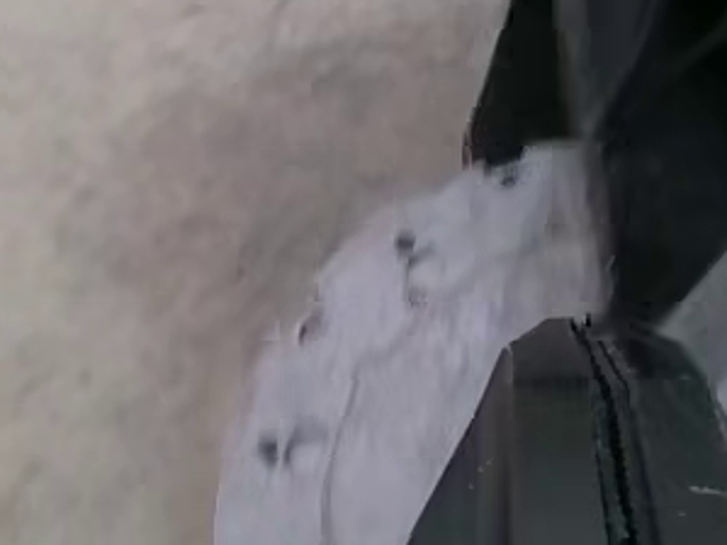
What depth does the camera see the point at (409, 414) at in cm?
approx. 12.0 cm
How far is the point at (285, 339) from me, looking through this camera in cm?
approx. 13.9 cm
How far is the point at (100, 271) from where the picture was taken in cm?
approx. 18.9 cm
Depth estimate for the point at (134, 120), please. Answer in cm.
approx. 20.9 cm
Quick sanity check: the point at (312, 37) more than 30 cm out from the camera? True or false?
false
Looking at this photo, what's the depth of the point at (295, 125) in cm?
approx. 19.6 cm
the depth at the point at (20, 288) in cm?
approx. 19.3 cm
